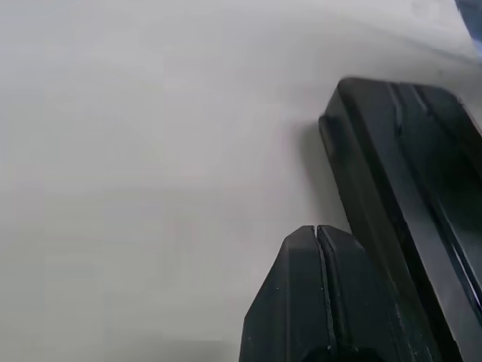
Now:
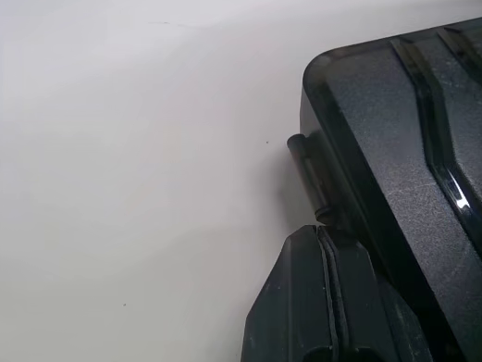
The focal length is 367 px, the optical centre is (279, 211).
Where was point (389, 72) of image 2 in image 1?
[377, 113]
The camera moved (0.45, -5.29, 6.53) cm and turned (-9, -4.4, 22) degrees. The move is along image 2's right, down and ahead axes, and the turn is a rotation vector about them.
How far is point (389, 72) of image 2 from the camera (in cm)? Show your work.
In image 1: (377, 113)
Lens distortion: small
Without the rotation = (377, 113) rotated by (9, 4.4, -22) degrees = (355, 8)
Parallax in y = 8 - 72 = -64 px
Pixels from centre = 8 - 211 = -203 px
Depth = (focal length * move down - pixels from centre * move ahead) / parallax = (367 * (-5.29) - (-203) * 6.53) / (-64) = (-1941.43 - (-1325.59)) / (-64) = -615.84 / (-64) = 9.6 cm
